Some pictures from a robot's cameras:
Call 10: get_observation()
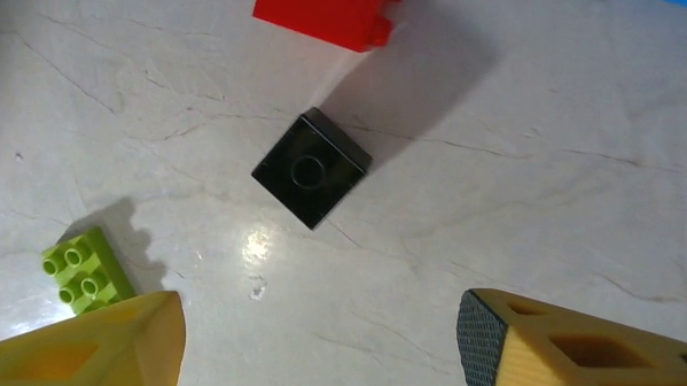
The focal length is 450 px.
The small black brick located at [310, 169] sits 0.164 m from the camera.
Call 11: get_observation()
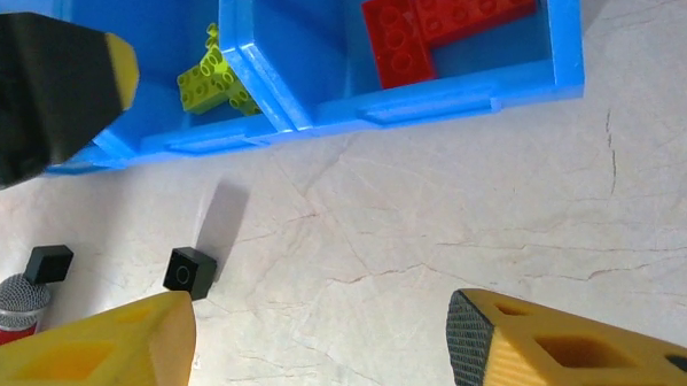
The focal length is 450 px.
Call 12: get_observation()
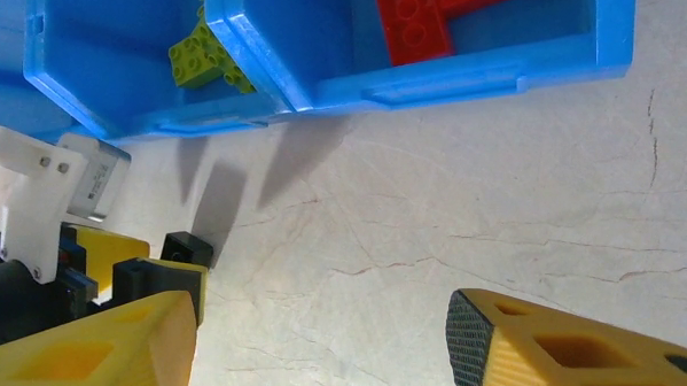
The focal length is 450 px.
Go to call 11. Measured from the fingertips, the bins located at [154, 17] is 0.337 m away.
